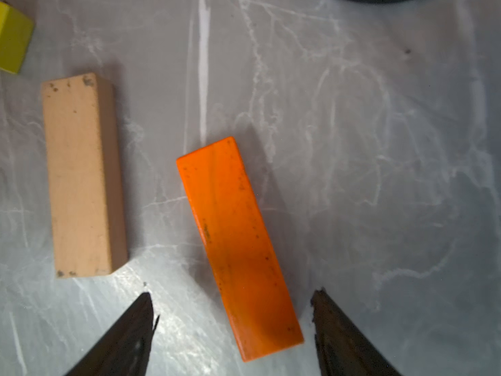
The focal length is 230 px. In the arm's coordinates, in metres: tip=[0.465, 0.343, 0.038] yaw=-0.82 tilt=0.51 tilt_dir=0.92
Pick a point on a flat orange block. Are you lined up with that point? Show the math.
Flat orange block: at (240, 248)
Spot straight below the gripper: (236, 296)
Error right in the image ≈ 0.001 m
Error up in the image ≈ 0.019 m
Image right, in the arm's axes = (cos(yaw), sin(yaw)) = (cos(-0.82), sin(-0.82)) = (0.682, -0.731)
Image up, in the arm's axes = (-sin(yaw), cos(yaw)) = (0.731, 0.682)
Move = error right * image right + error up * image up = 0.001 * (0.682, -0.731) + 0.019 * (0.731, 0.682) = (0.015, 0.012) m
Target = tip + move = (0.465, 0.343) + (0.015, 0.012) = (0.480, 0.355) m
Distance to move = sqrt(0.015^2 + 0.012^2) = 0.019 m
Lined up (within 0.02 m)? 0.019 < 0.02, so yes
